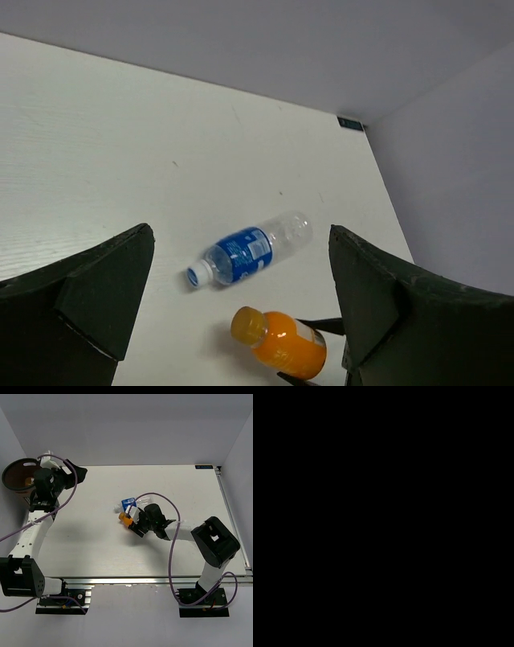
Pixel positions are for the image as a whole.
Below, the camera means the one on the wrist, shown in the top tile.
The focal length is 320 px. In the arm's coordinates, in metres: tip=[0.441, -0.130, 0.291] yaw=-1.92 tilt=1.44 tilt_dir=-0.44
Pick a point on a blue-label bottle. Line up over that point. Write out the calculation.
Blue-label bottle: at (250, 253)
Going straight down, the gripper lands at: (98, 311)
Error right in the picture ≈ 0.156 m
Error up in the picture ≈ 0.082 m
Picture right, in the arm's axes = (cos(yaw), sin(yaw)) = (cos(-1.92), sin(-1.92)) = (-0.342, -0.940)
Picture up, in the arm's axes = (-sin(yaw), cos(yaw)) = (0.940, -0.342)
Move = error right × picture right + error up × picture up = 0.156 × (-0.342, -0.940) + 0.082 × (0.940, -0.342) = (0.024, -0.175) m
New position = tip + move = (0.441, -0.130) + (0.024, -0.175) = (0.465, -0.305) m
Distance to move = √(0.024² + (-0.175)²) = 0.177 m
Lined up before the move (within 0.02 m)? 0.177 ≥ 0.02, so no
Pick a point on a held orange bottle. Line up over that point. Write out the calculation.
Held orange bottle: at (281, 345)
Going straight down, the gripper lands at: (98, 311)
Error right in the picture ≈ 0.184 m
Error up in the picture ≈ -0.029 m
Picture right, in the arm's axes = (cos(yaw), sin(yaw)) = (cos(-1.92), sin(-1.92)) = (-0.342, -0.940)
Picture up, in the arm's axes = (-sin(yaw), cos(yaw)) = (0.940, -0.342)
Move = error right × picture right + error up × picture up = 0.184 × (-0.342, -0.940) + (-0.029) × (0.940, -0.342) = (-0.090, -0.163) m
New position = tip + move = (0.441, -0.130) + (-0.090, -0.163) = (0.351, -0.293) m
Distance to move = √((-0.090)² + (-0.163)²) = 0.186 m
Lined up before the move (within 0.02 m)? 0.186 ≥ 0.02, so no
